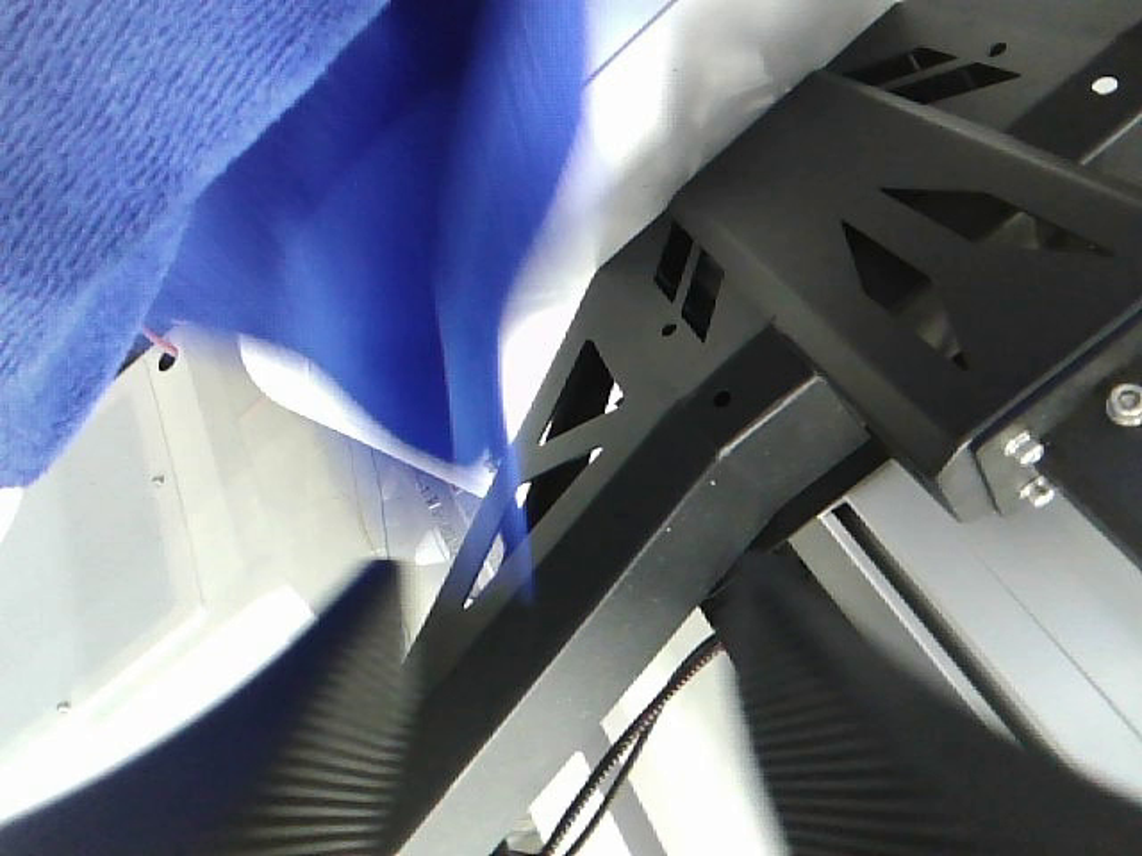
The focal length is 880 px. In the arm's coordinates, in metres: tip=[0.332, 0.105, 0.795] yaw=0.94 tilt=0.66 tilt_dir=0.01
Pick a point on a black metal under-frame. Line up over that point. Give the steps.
Black metal under-frame: at (857, 359)
Going straight down, the gripper lands at: (416, 311)
Error right in the image ≈ 0.129 m
Error up in the image ≈ -0.077 m
Image right, in the arm's axes = (cos(yaw), sin(yaw)) = (cos(0.94), sin(0.94)) = (0.590, 0.808)
Image up, in the arm's axes = (-sin(yaw), cos(yaw)) = (-0.808, 0.590)
Move = error right × image right + error up × image up = 0.129 × (0.590, 0.808) + (-0.077) × (-0.808, 0.590) = (0.138, 0.059) m
New position = tip + move = (0.332, 0.105) + (0.138, 0.059) = (0.470, 0.164) m
Distance to move = √(0.138² + 0.059²) = 0.150 m
Lined up before the move (within 0.02 m)? 0.150 ≥ 0.02, so no
